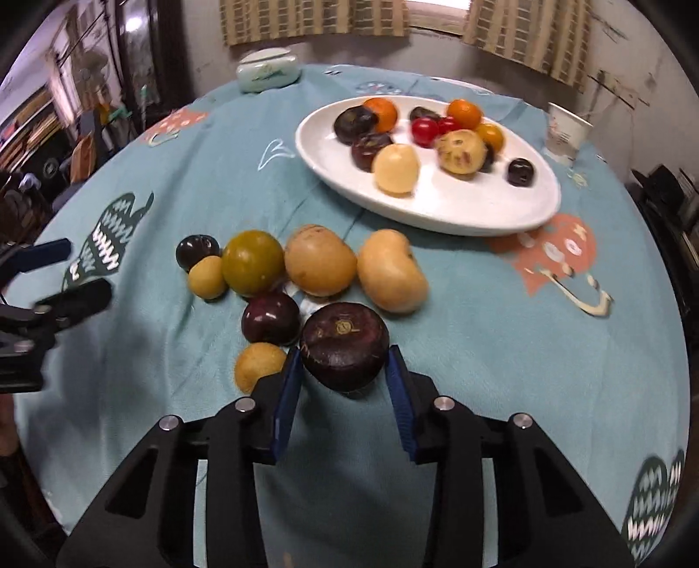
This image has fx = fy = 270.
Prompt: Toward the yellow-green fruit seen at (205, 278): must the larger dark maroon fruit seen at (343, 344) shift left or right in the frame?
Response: Left.

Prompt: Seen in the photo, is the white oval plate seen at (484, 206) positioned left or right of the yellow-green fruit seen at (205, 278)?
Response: Right.

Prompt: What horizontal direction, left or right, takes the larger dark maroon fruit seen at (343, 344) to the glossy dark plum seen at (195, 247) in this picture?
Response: Left.

